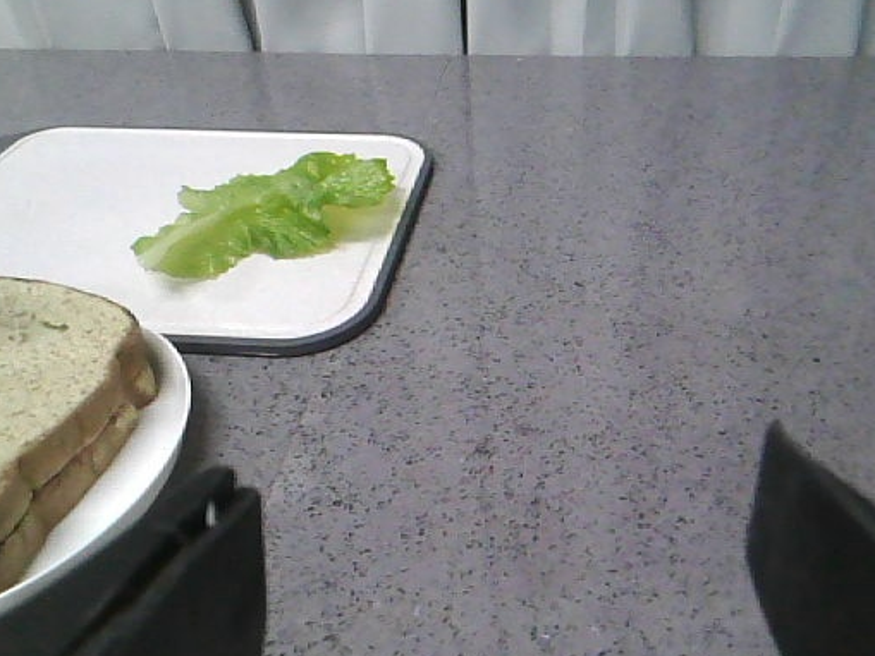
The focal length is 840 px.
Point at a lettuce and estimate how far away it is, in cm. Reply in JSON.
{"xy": [269, 213], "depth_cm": 49.2}
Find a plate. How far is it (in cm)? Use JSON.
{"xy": [131, 483], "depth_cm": 34.2}
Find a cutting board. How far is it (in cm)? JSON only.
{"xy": [79, 206], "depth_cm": 53.9}
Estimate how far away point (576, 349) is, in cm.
41.7
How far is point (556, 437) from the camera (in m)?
0.368
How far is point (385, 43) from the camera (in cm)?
76.7
